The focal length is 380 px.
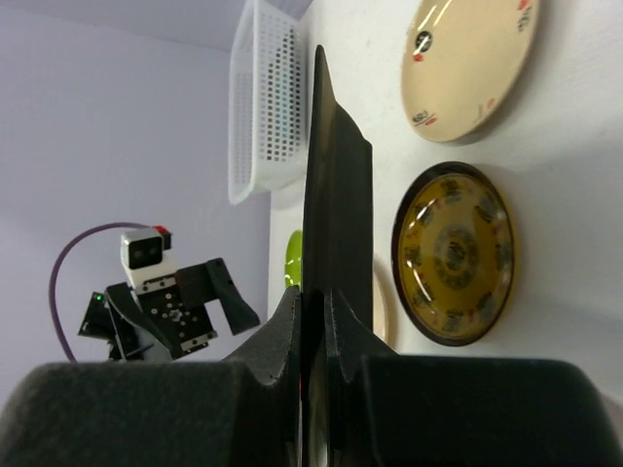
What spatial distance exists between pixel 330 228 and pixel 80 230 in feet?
2.792

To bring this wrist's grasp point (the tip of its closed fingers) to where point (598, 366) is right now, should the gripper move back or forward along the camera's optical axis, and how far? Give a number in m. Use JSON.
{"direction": "forward", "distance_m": 0.065}

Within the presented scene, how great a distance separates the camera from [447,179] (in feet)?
1.065

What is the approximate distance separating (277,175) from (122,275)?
0.466 m

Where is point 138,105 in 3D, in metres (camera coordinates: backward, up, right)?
(-0.839, 0.289, -0.392)

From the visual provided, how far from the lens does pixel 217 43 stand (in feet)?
2.825

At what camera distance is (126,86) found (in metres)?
0.828

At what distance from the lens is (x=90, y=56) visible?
80.4 centimetres

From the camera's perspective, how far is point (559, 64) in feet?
0.789

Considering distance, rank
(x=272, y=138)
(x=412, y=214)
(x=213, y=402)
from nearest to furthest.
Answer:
1. (x=213, y=402)
2. (x=412, y=214)
3. (x=272, y=138)

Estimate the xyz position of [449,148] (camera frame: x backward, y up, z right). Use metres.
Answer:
(-0.335, 0.077, 0.117)

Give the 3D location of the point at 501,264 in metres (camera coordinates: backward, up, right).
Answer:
(-0.274, -0.020, 0.134)

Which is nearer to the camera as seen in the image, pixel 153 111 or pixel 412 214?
pixel 412 214

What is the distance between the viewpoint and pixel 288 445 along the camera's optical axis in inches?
2.47

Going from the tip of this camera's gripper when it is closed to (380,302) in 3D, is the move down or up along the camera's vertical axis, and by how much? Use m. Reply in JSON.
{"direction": "down", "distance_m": 0.052}

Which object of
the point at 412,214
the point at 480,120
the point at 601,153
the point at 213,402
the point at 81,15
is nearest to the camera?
the point at 213,402

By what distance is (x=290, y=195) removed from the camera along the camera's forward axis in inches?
30.37

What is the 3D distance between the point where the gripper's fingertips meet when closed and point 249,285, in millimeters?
818

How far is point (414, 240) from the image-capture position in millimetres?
371

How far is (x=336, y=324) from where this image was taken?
0.100 meters

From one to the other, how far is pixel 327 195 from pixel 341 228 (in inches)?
0.78

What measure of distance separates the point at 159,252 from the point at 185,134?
498 millimetres

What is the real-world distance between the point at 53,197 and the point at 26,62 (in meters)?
0.273

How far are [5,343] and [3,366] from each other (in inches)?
1.94

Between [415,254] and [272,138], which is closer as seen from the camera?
[415,254]

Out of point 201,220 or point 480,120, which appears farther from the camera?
point 201,220

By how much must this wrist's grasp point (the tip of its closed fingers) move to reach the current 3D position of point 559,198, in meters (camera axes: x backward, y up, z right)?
(-0.089, 0.047, 0.154)
